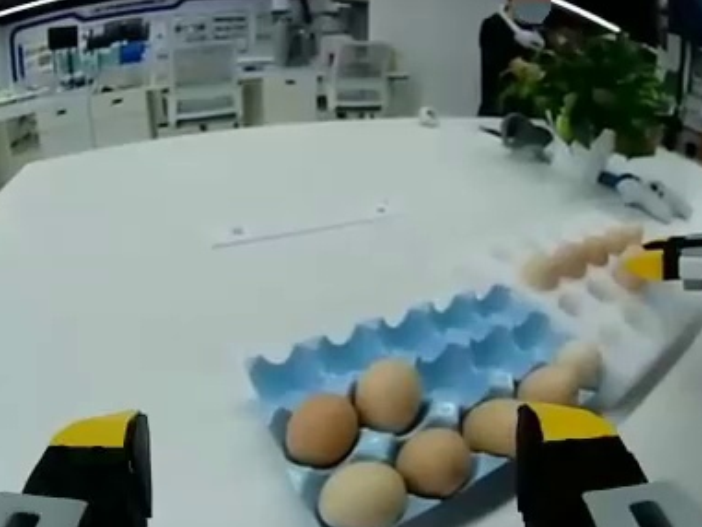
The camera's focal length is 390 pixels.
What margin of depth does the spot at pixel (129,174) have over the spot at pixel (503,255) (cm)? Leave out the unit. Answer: 25.6
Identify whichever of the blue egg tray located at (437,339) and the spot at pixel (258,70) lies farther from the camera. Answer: spot at pixel (258,70)
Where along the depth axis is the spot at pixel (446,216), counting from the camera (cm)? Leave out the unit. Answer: 53.5
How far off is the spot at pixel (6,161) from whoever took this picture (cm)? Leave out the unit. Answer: 233.2
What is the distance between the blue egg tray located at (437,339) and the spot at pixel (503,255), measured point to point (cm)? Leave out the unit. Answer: 15.3
